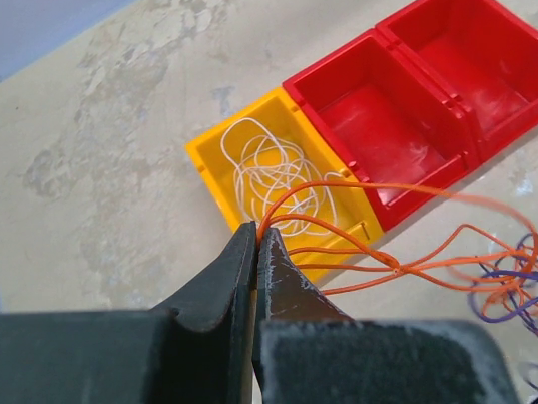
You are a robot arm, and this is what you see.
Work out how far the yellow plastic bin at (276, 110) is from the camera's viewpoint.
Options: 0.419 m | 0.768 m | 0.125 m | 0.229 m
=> 0.419 m
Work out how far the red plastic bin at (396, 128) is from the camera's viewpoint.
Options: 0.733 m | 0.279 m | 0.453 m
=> 0.453 m
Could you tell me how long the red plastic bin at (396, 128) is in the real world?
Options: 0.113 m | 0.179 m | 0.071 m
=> 0.179 m
